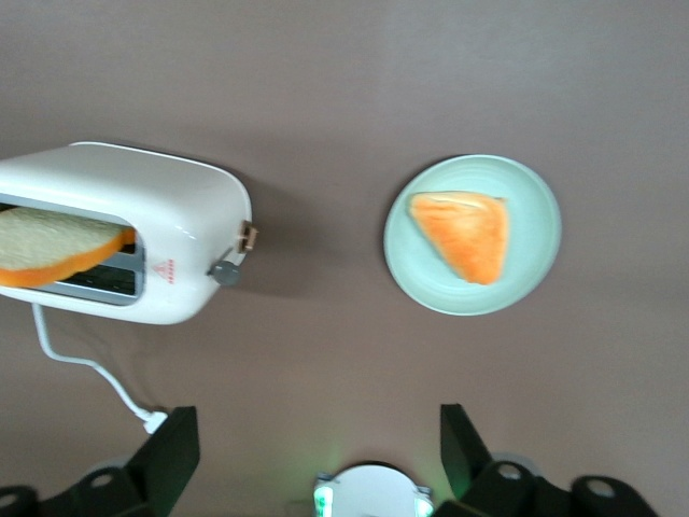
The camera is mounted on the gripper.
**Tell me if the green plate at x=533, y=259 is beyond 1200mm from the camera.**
No.

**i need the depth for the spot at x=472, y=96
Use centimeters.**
44.7cm.

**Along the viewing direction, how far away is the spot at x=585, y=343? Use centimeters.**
55.6cm.

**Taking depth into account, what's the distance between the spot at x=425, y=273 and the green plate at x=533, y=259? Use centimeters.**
13.0cm.

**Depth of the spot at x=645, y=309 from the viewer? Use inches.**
21.0in.

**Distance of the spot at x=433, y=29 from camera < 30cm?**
No.

